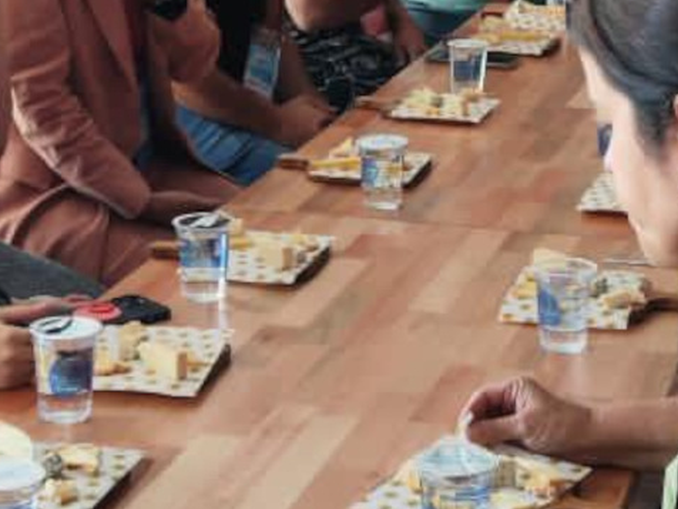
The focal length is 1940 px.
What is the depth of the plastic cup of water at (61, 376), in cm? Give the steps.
Edges: (65, 315), (74, 424)
True span: about 12.2 cm
Apparent span = sqrt((74 - 65)^2 + (424 - 315)^2) = 109 px
Distance = focal length * true span / apparent span = 1940 * 12.2 / 109 = 217.1 cm
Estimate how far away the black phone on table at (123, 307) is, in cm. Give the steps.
Edges: (76, 308), (171, 311)
True span: about 12.3 cm
Apparent span = sqrt((171 - 76)^2 + (311 - 308)^2) = 95 px
Distance = focal length * true span / apparent span = 1940 * 12.3 / 95 = 251.2 cm
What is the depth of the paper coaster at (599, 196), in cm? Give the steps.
Edges: (576, 209), (623, 209)
True span: about 7.5 cm
Apparent span = 623 - 576 = 47 px
Distance = focal length * true span / apparent span = 1940 * 7.5 / 47 = 309.6 cm
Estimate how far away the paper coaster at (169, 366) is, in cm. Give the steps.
Edges: (95, 348), (229, 359)
True span: about 15.9 cm
Apparent span = sqrt((229 - 95)^2 + (359 - 348)^2) = 134 px
Distance = focal length * true span / apparent span = 1940 * 15.9 / 134 = 230.2 cm
